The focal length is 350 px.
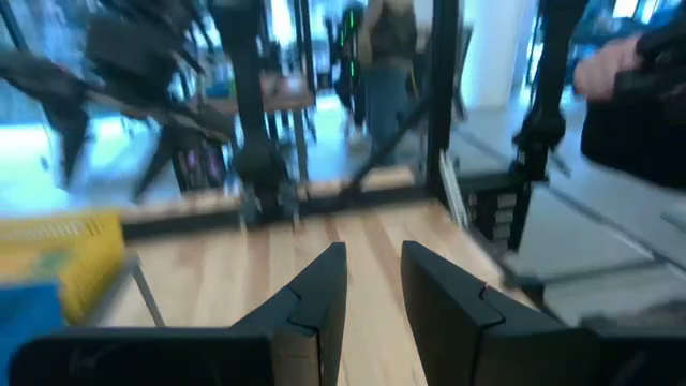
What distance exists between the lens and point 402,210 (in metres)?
0.742

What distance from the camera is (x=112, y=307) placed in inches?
12.64

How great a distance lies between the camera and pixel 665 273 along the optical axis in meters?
1.716

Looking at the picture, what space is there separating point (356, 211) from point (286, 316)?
2.264 ft

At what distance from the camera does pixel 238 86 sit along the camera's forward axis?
23.77 inches

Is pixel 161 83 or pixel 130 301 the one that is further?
pixel 130 301

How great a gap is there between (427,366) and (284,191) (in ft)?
2.183

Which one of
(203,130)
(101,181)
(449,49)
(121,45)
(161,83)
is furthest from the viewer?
(101,181)

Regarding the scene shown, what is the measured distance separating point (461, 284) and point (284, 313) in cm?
3.8

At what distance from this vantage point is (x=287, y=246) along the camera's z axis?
25.70 inches

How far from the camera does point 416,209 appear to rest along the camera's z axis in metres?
0.743

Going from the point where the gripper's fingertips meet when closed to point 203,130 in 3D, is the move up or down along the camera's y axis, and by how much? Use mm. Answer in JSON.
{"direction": "up", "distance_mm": 78}

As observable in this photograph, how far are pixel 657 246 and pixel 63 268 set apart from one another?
2.565 m

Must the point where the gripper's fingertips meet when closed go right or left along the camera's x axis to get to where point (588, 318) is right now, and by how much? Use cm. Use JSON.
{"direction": "right", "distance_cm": 26.5}

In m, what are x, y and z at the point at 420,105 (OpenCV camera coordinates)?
(0.147, -0.177, 0.675)

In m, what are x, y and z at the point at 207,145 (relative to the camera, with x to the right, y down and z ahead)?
(-0.145, -0.054, 0.365)

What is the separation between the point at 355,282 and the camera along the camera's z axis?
548 millimetres

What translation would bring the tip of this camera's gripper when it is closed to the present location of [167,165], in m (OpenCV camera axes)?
(-0.169, -0.046, 0.199)

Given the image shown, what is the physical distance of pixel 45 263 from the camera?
12.49 inches

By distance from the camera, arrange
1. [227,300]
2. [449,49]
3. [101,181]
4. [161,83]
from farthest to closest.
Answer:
[101,181] → [449,49] → [227,300] → [161,83]

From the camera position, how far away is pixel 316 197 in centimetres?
77.4

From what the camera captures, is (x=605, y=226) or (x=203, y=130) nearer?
(x=203, y=130)

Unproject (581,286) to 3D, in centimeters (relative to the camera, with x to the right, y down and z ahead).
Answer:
(115.4, 44.2, 167.8)

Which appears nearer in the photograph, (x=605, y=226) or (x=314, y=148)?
(x=605, y=226)

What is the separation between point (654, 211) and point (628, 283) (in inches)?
34.56

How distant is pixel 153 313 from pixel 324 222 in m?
0.373

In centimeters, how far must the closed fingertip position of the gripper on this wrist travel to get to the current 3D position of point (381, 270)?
47.6
